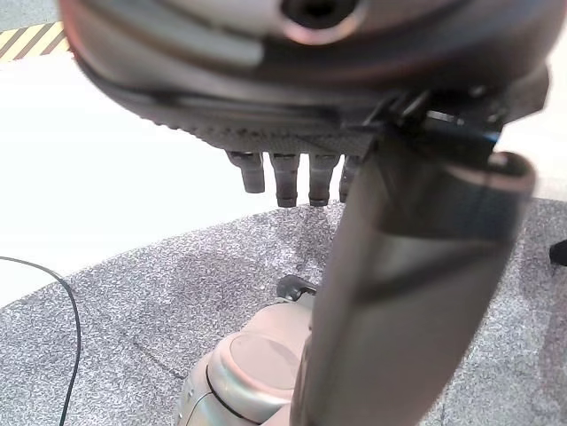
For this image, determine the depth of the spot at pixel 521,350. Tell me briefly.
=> 514 millimeters, roughly.
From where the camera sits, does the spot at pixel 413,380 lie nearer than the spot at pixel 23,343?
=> Yes
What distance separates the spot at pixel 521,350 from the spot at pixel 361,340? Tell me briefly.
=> About 649 millimeters.
